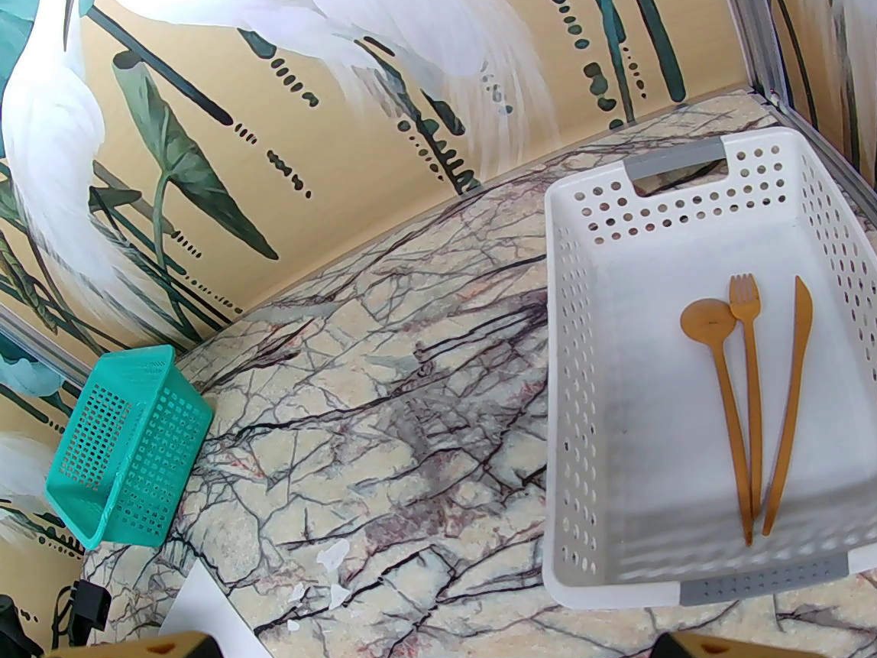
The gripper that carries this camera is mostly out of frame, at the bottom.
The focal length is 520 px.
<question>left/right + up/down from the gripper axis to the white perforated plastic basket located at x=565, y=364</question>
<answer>right: 6.9 cm and down: 4.1 cm</answer>
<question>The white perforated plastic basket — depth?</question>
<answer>28.9 cm</answer>
